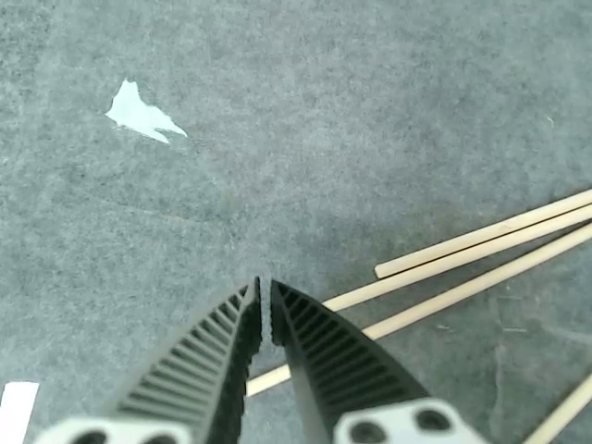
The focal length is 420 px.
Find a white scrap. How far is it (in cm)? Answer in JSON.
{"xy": [143, 113], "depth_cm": 15.5}
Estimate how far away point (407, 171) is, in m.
0.16
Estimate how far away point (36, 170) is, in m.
0.15
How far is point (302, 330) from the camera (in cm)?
10.2
